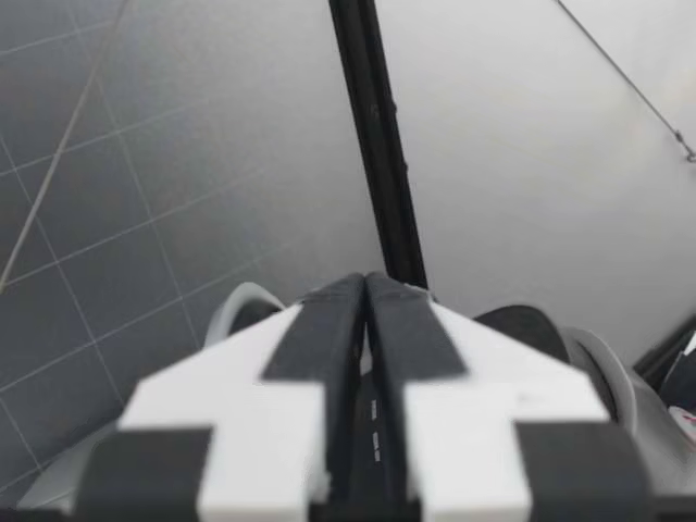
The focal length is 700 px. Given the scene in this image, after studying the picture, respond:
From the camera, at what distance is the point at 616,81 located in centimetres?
57.9

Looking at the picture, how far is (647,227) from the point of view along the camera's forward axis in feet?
2.176

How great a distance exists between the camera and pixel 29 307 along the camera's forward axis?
1.114 ft

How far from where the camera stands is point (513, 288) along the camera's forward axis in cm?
55.8

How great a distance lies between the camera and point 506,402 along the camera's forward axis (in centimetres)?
6.5

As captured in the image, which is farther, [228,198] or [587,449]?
[228,198]

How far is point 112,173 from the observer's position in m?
0.344

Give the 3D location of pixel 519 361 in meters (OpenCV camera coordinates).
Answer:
(0.016, 0.011, 0.074)

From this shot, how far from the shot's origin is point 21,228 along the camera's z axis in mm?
326

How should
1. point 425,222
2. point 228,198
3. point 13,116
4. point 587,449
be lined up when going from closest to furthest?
point 587,449 < point 13,116 < point 228,198 < point 425,222

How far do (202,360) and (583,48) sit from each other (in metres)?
0.532

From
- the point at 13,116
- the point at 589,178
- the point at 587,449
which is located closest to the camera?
the point at 587,449

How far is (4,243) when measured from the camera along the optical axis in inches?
12.79

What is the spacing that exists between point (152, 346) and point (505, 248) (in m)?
0.280

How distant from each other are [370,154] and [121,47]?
15.6cm

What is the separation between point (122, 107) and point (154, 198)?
0.161 ft

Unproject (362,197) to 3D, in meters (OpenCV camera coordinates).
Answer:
(-0.005, -0.038, 0.439)

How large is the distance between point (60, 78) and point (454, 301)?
0.307 m

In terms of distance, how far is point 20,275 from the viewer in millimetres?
333

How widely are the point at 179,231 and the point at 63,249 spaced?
2.33 inches

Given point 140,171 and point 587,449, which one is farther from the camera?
point 140,171

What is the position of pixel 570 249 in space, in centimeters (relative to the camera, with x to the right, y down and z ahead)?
(17.1, -0.6, 59.4)

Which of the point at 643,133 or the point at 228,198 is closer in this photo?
the point at 228,198
